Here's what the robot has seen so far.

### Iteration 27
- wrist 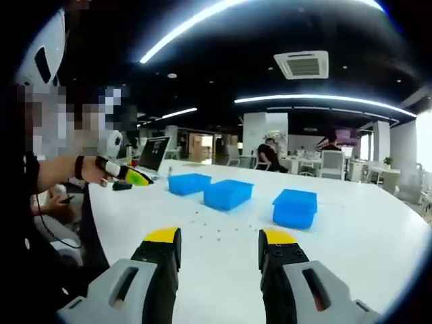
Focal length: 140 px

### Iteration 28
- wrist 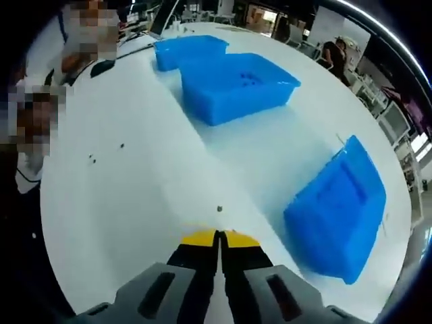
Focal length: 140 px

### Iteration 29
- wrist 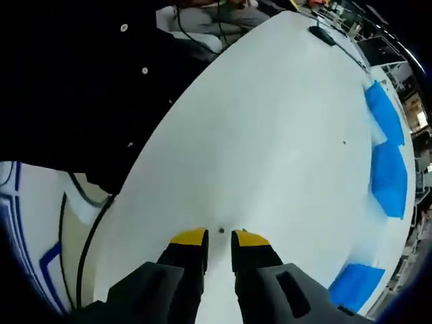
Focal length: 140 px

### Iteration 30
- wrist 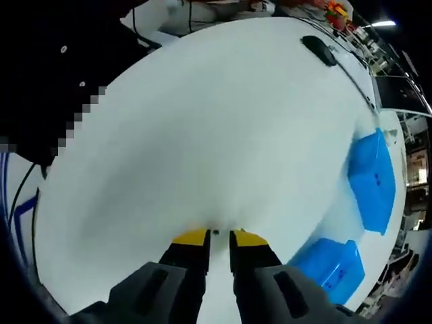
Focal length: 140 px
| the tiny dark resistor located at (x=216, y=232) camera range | 12.1 centimeters. |
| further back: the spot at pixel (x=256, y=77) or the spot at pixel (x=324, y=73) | The spot at pixel (x=324, y=73). |
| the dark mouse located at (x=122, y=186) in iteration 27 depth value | 50.1 centimeters. |
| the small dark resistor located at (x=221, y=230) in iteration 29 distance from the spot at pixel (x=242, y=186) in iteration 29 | 4.8 centimeters. |
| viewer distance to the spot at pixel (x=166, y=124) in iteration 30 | 13.3 centimeters. |
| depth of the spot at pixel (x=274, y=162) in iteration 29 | 14.3 centimeters. |
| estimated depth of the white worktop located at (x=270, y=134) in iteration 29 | 14.9 centimeters. |
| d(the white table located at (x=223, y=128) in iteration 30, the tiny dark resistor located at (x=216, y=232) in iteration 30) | 10.0 centimeters. |
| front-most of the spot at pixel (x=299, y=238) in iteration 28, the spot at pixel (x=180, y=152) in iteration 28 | The spot at pixel (x=299, y=238) in iteration 28. |
